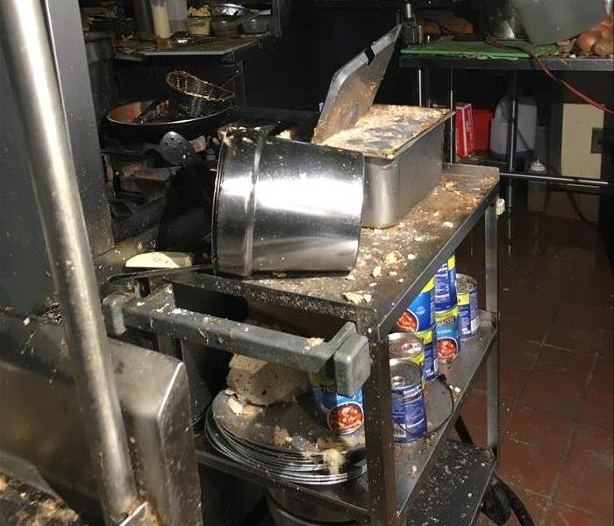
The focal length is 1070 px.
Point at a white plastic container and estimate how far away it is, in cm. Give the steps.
Location: (521, 130)
Edge pixels: (501, 158), (526, 96)
Span in pixels = √((526 - 501)² + (158 - 96)²) = 67 px
Actual span ≈ 21.8 cm
Depth = focal length · actual span / span in pixels = 1070 · 21.8 / 67 = 348.1 cm
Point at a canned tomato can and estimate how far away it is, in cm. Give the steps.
Location: (407, 401)
Edge pixels: (403, 360), (410, 441)
Span in pixels = √((410 - 403)² + (441 - 360)²) = 81 px
Actual span ≈ 12.1 cm
Depth = focal length · actual span / span in pixels = 1070 · 12.1 / 81 = 159.8 cm
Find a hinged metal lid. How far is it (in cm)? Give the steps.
Location: (355, 88)
Edge pixels: (317, 143), (399, 24)
Span in pixels = √((399 - 317)² + (143 - 24)²) = 145 px
Actual span ≈ 21.7 cm
Depth = focal length · actual span / span in pixels = 1070 · 21.7 / 145 = 160.1 cm
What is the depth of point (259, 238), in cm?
141.7
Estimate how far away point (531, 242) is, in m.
3.25
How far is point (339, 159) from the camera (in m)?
1.45
